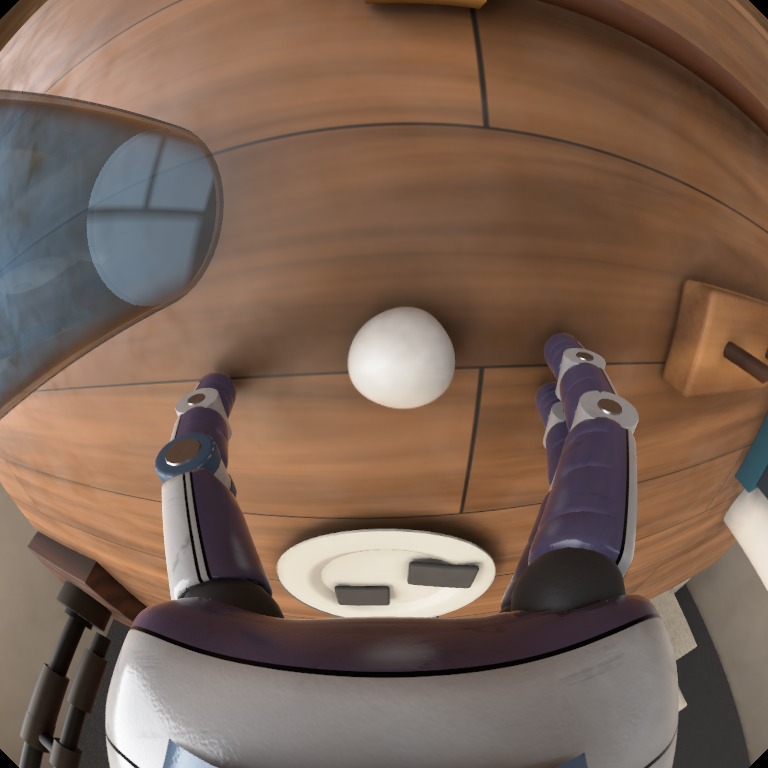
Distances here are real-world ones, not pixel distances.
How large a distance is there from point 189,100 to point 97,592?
58.7 cm

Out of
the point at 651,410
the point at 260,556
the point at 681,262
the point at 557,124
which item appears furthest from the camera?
the point at 260,556

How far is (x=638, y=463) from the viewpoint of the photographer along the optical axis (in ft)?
0.554

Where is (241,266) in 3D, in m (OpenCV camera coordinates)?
(-0.057, -0.047, 0.114)

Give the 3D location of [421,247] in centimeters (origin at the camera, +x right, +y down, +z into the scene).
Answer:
(1.4, -5.1, 11.1)

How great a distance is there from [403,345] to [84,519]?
40.7 centimetres

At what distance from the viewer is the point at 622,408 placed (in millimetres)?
67

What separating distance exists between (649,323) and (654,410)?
63 mm

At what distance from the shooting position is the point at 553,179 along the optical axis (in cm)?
9.5

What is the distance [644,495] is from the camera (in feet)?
0.617

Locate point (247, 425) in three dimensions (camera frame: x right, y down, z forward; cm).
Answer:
(-6.9, 2.1, 15.1)

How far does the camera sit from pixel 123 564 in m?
0.270

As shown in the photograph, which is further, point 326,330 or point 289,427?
point 289,427

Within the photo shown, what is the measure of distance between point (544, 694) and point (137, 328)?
0.185 meters

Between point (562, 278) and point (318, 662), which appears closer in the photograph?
point (318, 662)

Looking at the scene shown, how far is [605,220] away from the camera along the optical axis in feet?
0.331

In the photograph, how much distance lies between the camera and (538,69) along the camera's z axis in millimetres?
71

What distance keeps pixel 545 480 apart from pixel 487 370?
0.090 metres

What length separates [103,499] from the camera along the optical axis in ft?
0.651

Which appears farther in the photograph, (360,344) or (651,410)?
(651,410)

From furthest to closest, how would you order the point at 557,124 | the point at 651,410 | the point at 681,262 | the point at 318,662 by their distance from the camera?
the point at 651,410 → the point at 681,262 → the point at 557,124 → the point at 318,662

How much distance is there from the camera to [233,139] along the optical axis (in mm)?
88

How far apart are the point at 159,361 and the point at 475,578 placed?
25.6cm
